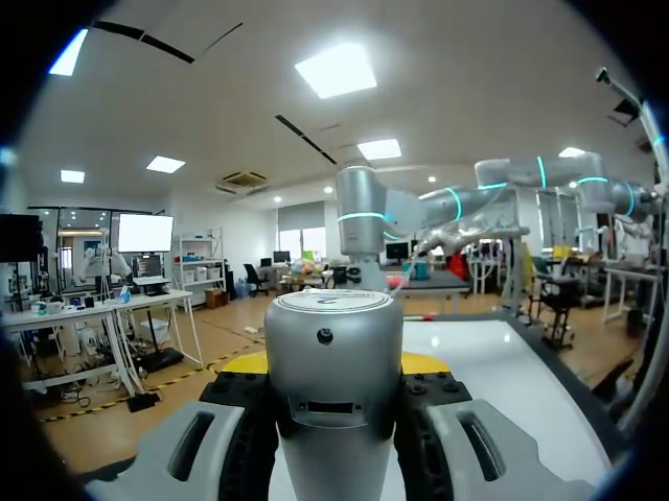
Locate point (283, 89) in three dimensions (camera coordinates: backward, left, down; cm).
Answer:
(-162.4, 53.9, -163.4)

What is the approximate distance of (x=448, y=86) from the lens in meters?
1.511

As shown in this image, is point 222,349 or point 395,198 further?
point 222,349

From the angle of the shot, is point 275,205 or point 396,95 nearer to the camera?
point 396,95

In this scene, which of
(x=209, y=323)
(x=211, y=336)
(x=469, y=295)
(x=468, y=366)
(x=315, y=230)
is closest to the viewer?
(x=468, y=366)

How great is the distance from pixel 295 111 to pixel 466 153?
284.0 centimetres

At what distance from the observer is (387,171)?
394.1cm

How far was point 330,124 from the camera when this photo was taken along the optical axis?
7.895 feet

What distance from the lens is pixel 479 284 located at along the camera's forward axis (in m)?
3.993

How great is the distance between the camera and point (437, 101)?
5.964 ft

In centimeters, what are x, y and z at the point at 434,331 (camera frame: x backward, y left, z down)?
(-64.3, -30.6, 23.7)

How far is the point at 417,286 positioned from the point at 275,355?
1.692 m

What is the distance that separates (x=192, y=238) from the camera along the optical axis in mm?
3829

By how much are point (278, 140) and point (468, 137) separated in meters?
2.738

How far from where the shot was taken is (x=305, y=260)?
2.493 meters

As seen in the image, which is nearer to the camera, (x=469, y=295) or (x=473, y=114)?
(x=473, y=114)

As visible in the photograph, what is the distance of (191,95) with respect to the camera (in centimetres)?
133.0

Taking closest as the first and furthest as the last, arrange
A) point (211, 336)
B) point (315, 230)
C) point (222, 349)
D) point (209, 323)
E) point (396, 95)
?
point (396, 95)
point (222, 349)
point (211, 336)
point (209, 323)
point (315, 230)

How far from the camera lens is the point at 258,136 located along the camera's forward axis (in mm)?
2447

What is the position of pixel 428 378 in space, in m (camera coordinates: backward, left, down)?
(-0.072, -0.034, 0.047)

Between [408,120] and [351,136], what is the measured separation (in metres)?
0.826

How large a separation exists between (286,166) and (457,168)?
3202 mm

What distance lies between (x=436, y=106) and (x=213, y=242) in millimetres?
5028
